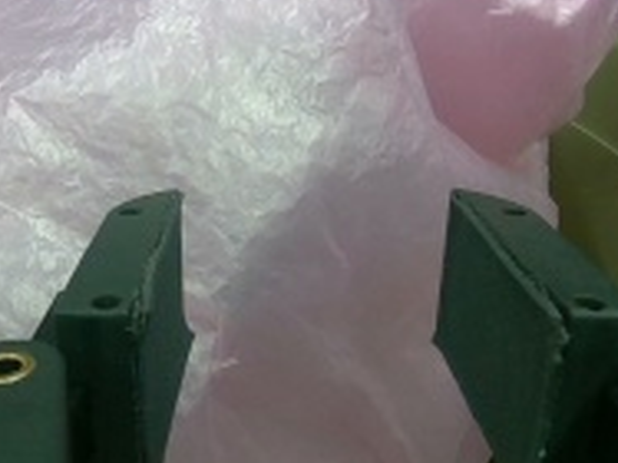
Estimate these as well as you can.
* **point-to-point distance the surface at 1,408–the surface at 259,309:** 90 mm
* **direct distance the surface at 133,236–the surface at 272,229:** 59 mm
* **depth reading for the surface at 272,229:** 152 mm
